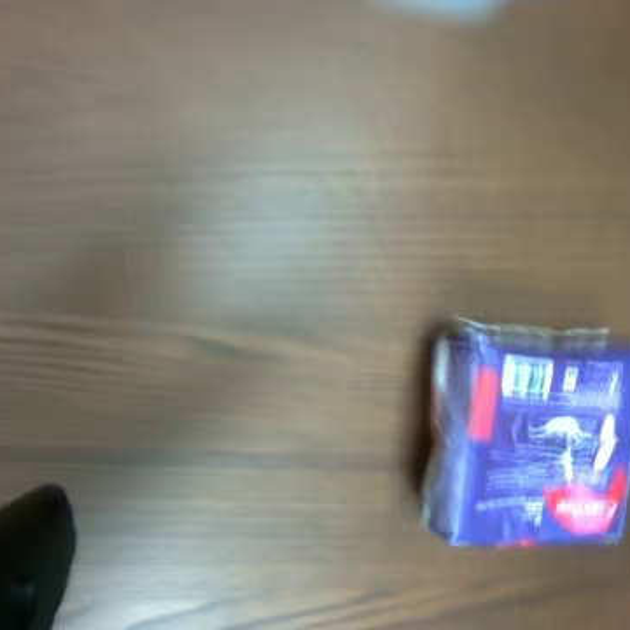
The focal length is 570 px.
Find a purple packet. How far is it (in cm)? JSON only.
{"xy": [534, 385], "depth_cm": 32.3}
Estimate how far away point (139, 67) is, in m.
0.307
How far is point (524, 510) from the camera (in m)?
0.330
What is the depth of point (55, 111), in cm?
29.8
